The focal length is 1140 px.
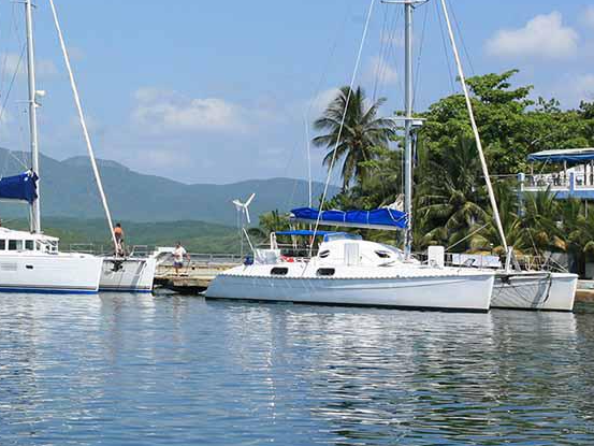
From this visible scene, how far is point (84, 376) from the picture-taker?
72.5 feet

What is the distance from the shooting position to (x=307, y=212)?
46.5m

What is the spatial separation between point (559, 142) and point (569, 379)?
52.2m

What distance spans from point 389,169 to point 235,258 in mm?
10063

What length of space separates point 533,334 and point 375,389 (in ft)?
44.7

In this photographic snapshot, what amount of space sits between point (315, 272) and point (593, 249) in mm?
15939

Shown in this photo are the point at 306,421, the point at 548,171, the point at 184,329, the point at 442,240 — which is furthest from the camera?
the point at 548,171

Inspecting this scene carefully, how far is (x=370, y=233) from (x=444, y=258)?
1009 centimetres

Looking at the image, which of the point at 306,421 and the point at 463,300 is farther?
the point at 463,300

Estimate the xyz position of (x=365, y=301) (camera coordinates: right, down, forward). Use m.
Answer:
(2.55, 2.91, 42.54)

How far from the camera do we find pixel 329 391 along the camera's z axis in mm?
20968

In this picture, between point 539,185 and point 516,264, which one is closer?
point 516,264

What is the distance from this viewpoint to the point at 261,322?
36129mm

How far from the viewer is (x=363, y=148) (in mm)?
76030

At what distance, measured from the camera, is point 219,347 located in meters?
28.2

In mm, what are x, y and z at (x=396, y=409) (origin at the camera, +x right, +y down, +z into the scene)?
(1648, 3084, 18971)

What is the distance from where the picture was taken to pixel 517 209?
5834 cm

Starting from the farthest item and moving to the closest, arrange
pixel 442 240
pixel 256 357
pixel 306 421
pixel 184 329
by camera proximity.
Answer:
pixel 442 240
pixel 184 329
pixel 256 357
pixel 306 421

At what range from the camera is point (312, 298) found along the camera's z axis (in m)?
43.7

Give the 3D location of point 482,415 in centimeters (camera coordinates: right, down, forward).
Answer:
(299, 310, 1854)

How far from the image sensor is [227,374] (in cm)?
2295

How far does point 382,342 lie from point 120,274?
20.9m

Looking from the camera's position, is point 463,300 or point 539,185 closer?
point 463,300
